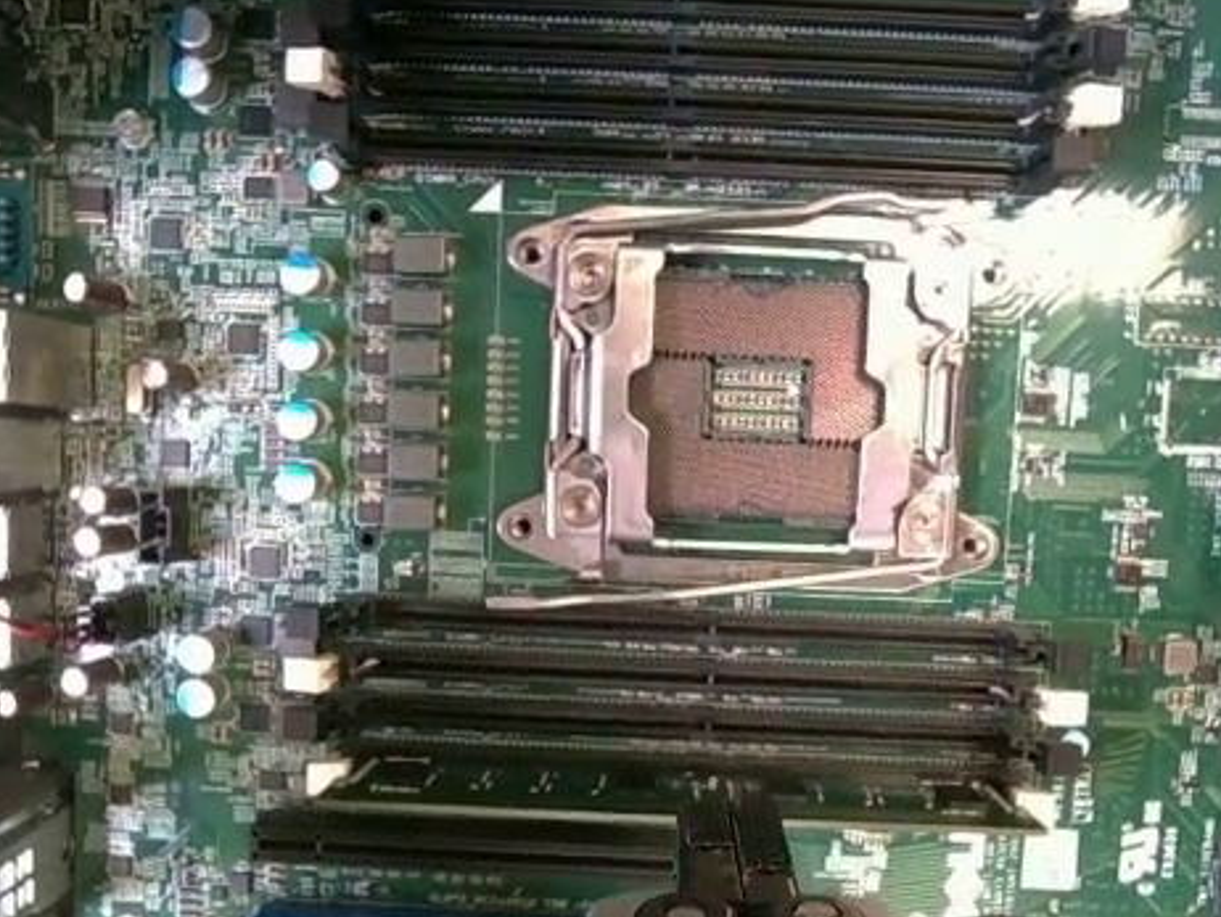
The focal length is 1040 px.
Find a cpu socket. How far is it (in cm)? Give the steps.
Location: (757, 360)
Edge pixels: (553, 393), (960, 393)
Apparent span = 960 - 553 = 407 px
True span ≈ 8.2 cm
Distance = focal length × true span / apparent span = 1040 × 8.2 / 407 = 21.0 cm
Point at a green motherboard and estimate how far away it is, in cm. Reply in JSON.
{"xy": [1187, 344], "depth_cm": 21.1}
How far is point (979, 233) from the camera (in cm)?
20.8
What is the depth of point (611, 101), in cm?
20.7
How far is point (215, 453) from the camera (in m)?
0.22
